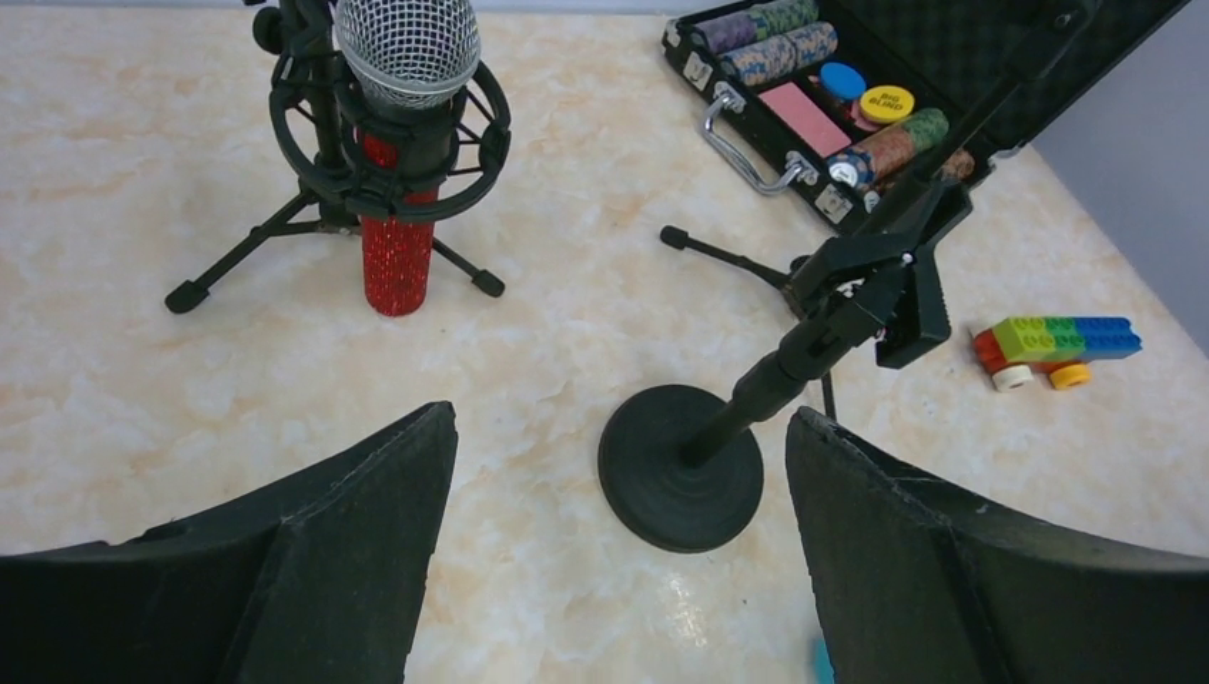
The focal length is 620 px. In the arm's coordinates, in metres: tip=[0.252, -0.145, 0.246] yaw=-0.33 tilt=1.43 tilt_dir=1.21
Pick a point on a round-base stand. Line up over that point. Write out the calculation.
Round-base stand: pixel (686, 505)
Where the gripper would land: (513, 593)
Offset right in the picture ≈ 0.099 m
Offset up in the picture ≈ 0.053 m
Picture right, in the arm's axes = (cos(yaw), sin(yaw)) = (cos(-0.33), sin(-0.33)) = (0.946, -0.324)
Picture up, in the arm's axes = (-sin(yaw), cos(yaw)) = (0.324, 0.946)
Move = offset right · picture right + offset up · picture up = 0.099 · (0.946, -0.324) + 0.053 · (0.324, 0.946) = (0.111, 0.018) m
Target = tip + move = (0.252, -0.145) + (0.111, 0.018) = (0.363, -0.127) m
Distance to move = √(0.111² + 0.018²) = 0.112 m
Lined up before the move (within 0.02 m)? 0.112 ≥ 0.02, so no
